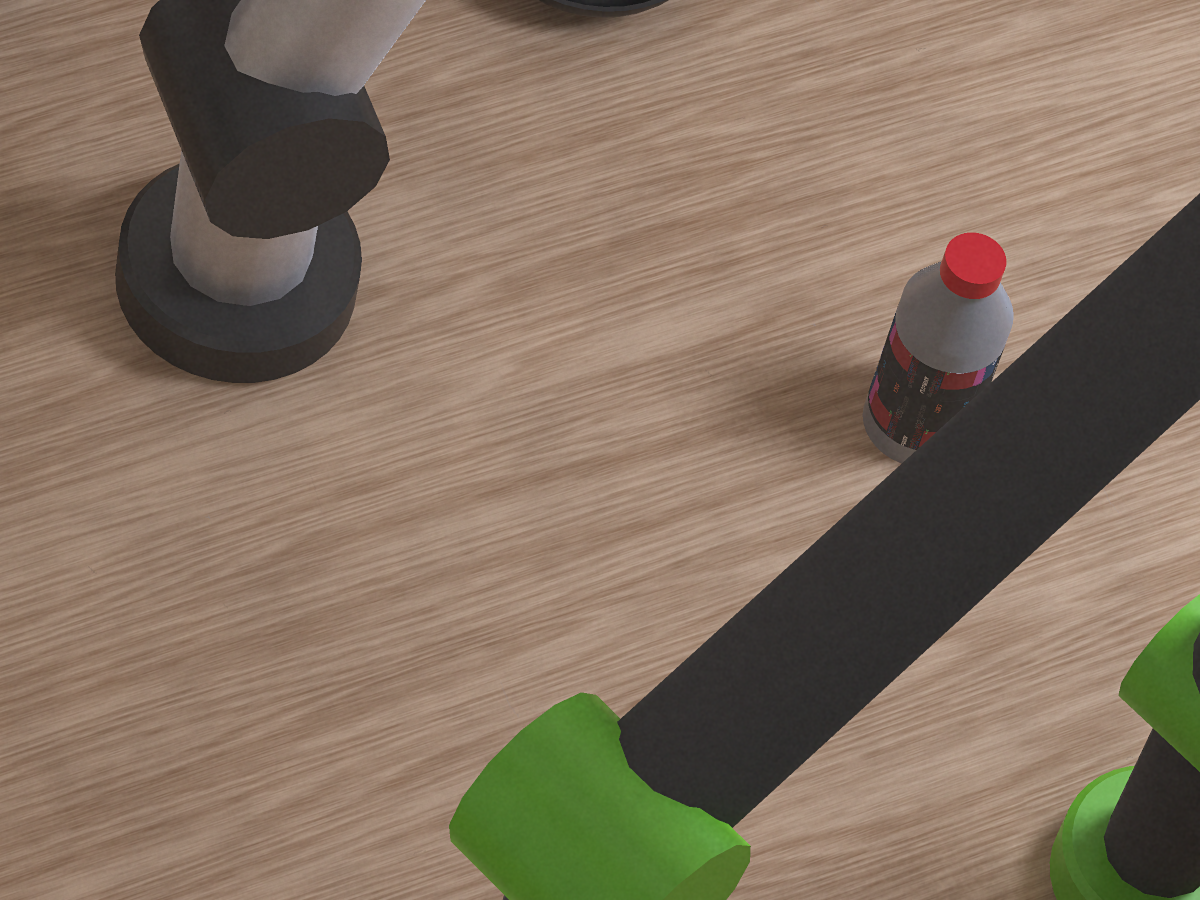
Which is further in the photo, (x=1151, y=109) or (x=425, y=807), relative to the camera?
(x=1151, y=109)

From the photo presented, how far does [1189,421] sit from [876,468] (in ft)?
0.553

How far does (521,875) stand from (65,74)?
0.974 m

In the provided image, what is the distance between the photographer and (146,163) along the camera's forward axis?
2584mm

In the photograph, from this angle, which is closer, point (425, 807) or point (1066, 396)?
point (1066, 396)

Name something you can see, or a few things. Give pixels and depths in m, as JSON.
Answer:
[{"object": "bottle", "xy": [939, 345], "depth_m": 2.468}]

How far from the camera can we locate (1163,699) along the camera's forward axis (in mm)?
2276

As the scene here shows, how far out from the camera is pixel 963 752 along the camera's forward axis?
246.6 cm

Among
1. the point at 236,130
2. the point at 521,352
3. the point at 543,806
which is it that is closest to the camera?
the point at 543,806

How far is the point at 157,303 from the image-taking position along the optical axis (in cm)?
249.7

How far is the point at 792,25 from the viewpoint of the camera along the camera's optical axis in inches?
106.03

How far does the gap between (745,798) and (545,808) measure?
0.071 metres

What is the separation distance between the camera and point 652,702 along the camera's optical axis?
1743mm

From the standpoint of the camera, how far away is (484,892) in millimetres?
2387

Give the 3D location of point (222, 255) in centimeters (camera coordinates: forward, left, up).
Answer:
(247.1, 18.2, 9.4)

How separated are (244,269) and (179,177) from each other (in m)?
0.054

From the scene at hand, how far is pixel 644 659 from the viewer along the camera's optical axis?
2.469 metres

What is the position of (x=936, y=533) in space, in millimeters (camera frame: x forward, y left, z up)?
(1745, -115, -28)
